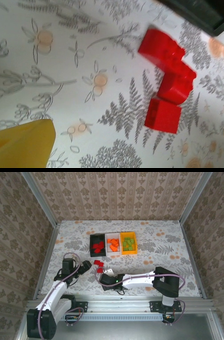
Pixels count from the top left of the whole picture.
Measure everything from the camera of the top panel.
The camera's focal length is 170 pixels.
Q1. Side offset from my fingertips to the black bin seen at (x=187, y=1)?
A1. right: 0.051 m

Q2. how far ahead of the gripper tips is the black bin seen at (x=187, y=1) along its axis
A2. 0.118 m

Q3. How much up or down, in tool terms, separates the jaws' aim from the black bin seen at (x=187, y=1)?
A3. up: 0.052 m

